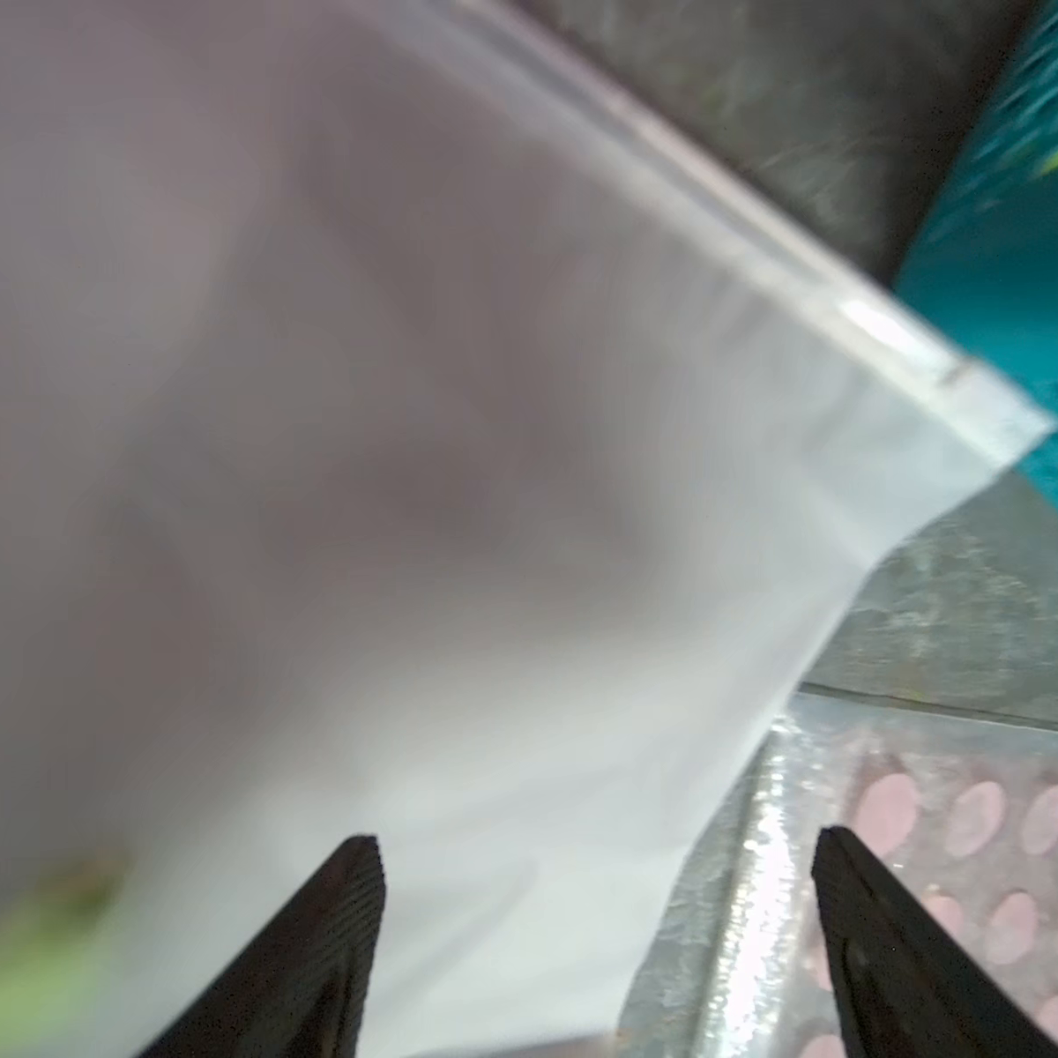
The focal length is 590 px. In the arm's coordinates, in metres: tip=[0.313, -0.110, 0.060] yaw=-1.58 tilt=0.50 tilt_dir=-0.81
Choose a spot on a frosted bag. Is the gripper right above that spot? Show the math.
Frosted bag: pixel (398, 458)
Where the gripper would land: (526, 733)
Error right in the picture ≈ -0.026 m
Error up in the picture ≈ 0.060 m
Picture right, in the arm's axes = (cos(yaw), sin(yaw)) = (cos(-1.58), sin(-1.58)) = (-0.009, -1.000)
Picture up, in the arm's axes = (-sin(yaw), cos(yaw)) = (1.000, -0.009)
Move = error right · picture right + error up · picture up = -0.026 · (-0.009, -1.000) + 0.060 · (1.000, -0.009) = (0.060, 0.025) m
New position = tip + move = (0.313, -0.110) + (0.060, 0.025) = (0.373, -0.085) m
Distance to move = √(0.060² + 0.025²) = 0.065 m
Lined up (within 0.02 m)? 0.065 ≥ 0.02, so no
